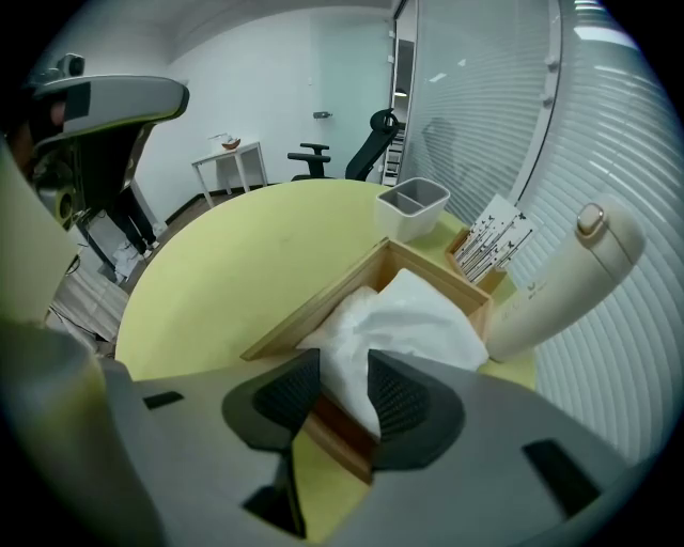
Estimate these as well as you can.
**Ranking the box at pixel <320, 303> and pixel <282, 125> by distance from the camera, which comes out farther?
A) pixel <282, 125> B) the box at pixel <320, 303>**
A

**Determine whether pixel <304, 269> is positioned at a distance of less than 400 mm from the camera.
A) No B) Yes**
B

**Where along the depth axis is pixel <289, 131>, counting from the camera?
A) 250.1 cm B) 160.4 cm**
B

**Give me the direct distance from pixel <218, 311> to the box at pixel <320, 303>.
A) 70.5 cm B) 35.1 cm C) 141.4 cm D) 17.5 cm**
D

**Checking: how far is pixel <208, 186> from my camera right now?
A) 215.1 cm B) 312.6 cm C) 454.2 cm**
A

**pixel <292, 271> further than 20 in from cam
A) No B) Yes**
A

